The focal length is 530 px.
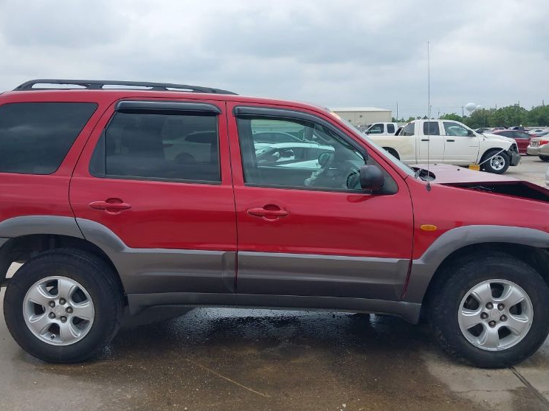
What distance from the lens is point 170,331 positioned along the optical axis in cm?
436

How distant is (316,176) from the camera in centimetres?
370

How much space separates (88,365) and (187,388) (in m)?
0.83

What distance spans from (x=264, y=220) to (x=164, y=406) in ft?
4.29

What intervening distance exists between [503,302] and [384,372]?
934 mm

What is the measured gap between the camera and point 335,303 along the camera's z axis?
12.1 ft

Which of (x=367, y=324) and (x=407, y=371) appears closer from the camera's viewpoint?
(x=407, y=371)

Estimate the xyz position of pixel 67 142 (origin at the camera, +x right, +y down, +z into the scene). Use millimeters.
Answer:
(-1452, -445, 3677)

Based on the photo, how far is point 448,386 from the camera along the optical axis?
3506 millimetres

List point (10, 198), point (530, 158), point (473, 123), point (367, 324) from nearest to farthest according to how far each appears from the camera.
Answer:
point (10, 198)
point (367, 324)
point (530, 158)
point (473, 123)

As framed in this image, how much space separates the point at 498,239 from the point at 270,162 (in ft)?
5.28

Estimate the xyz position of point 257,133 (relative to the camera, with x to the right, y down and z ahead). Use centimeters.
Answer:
(-12, -51, 377)

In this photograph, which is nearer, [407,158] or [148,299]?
[148,299]

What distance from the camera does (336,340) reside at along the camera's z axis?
4217 millimetres

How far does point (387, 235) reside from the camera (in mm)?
3557

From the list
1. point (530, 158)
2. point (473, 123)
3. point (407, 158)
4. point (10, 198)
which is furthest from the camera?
point (473, 123)

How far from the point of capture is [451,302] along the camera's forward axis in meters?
3.64

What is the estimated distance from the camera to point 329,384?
349cm

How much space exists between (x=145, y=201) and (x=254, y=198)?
0.73 metres

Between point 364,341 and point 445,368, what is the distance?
67 cm

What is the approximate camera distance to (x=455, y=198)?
11.8 feet

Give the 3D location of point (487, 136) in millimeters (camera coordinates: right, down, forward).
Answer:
(6775, -2211, 17027)

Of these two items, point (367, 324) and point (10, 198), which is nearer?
point (10, 198)
